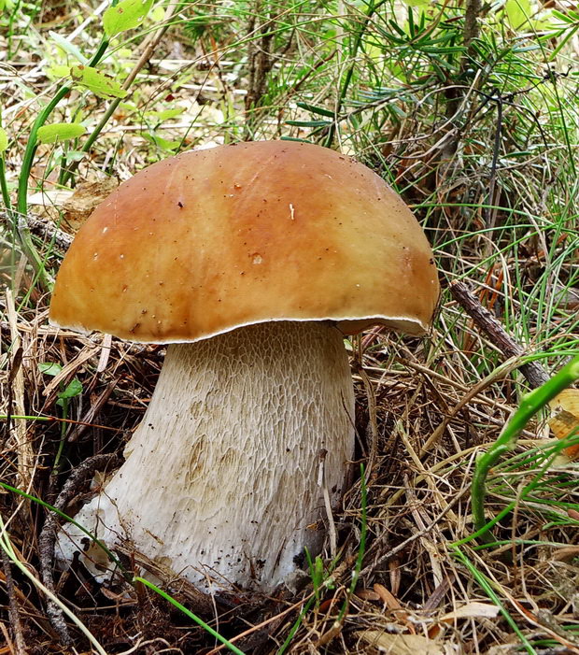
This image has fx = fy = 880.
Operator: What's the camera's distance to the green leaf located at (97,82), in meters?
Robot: About 0.346 meters
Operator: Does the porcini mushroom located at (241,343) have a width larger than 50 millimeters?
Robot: Yes
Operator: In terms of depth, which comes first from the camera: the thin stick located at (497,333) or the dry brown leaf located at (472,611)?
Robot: The dry brown leaf
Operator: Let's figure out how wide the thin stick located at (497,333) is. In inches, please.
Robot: About 0.2 inches
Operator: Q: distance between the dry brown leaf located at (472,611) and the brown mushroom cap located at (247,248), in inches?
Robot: About 4.7 inches
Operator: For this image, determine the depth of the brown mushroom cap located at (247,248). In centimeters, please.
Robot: About 25.6 centimeters
